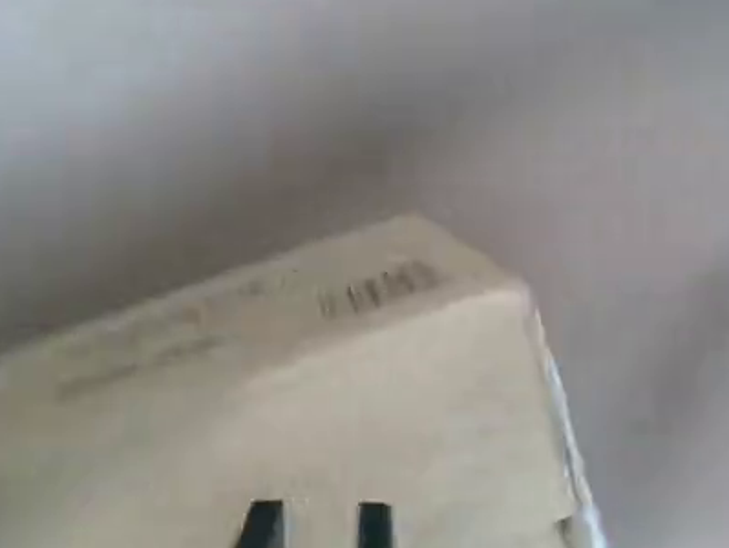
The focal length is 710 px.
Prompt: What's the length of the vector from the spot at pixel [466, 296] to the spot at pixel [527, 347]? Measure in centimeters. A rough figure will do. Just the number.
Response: 3

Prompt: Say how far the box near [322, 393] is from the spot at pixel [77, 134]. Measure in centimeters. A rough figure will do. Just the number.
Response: 26

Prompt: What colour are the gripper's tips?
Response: Black

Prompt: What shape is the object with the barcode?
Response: Boxy, with straight edges

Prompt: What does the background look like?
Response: A plain, blurry greyish surface

